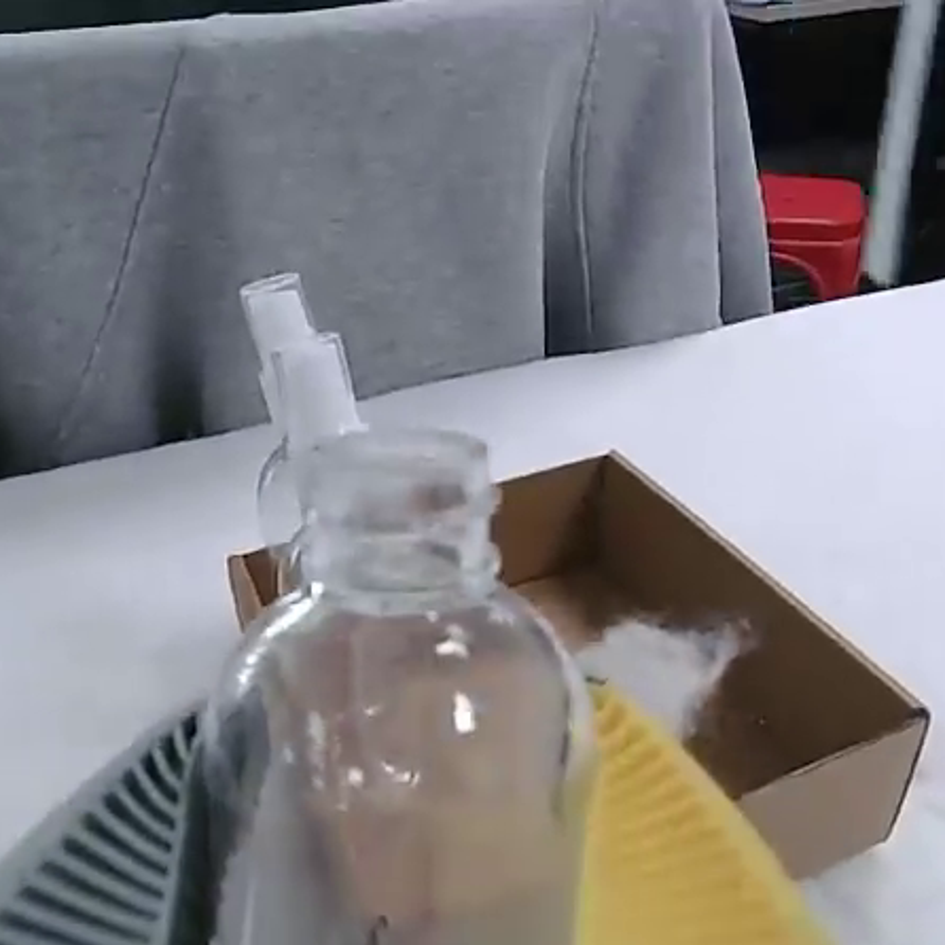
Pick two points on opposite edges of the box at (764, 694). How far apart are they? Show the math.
Actual size ≈ 16.2 cm
Endpoints: (545, 472), (893, 825)
Apparent size = √((893 − 545)² + (825 − 472)²) = 496 px
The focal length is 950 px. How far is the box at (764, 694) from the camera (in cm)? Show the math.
Depth = focal length × actual size / apparent size = 950 × 16.2 / 496 = 31.0 cm
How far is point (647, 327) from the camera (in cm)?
56.2
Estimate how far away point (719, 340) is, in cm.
56.3
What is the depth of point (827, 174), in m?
2.005
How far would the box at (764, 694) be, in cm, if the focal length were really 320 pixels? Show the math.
Depth = focal length × actual size / apparent size = 320 × 16.2 / 496 = 10.5 cm
